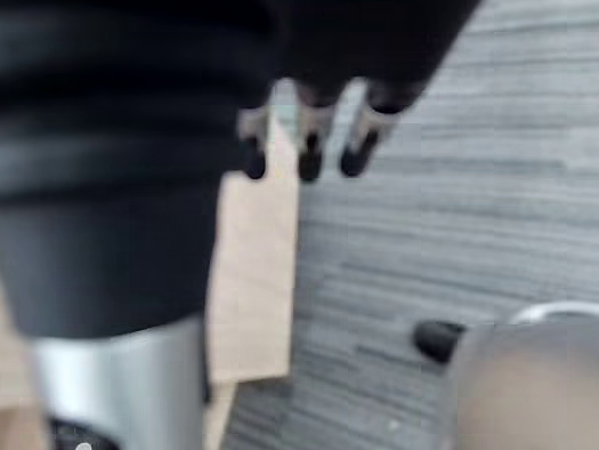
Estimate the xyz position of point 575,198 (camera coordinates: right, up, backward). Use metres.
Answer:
(0.413, 0.039, -0.563)

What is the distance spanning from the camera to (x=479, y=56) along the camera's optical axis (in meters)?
0.69

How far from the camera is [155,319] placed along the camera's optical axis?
5.9 cm

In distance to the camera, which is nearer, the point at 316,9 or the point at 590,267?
the point at 316,9

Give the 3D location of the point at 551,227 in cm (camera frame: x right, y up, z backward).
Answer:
(37.9, -0.5, -56.0)

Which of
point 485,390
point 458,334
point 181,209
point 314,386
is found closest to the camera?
point 181,209

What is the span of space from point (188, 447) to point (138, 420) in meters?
0.01

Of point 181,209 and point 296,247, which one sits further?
point 296,247

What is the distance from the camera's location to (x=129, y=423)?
2.46 inches

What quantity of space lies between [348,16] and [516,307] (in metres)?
0.59

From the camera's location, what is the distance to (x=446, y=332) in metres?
0.53

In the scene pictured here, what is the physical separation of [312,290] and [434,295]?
0.694 feet

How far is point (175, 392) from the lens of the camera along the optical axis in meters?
0.07

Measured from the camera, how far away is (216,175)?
62 millimetres

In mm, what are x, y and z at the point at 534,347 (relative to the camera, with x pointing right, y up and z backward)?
(98, -52, -152)

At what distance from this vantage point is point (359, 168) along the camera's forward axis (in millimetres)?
174

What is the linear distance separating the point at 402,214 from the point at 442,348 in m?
0.24

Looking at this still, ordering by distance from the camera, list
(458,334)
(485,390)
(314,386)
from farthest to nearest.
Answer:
1. (314,386)
2. (458,334)
3. (485,390)

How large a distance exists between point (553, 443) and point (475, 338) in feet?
0.24

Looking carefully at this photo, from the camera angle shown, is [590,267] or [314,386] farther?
[314,386]

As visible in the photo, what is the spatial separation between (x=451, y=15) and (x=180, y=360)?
8.6 cm

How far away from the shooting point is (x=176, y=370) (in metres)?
0.07

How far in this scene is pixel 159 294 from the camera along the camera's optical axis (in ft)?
0.19
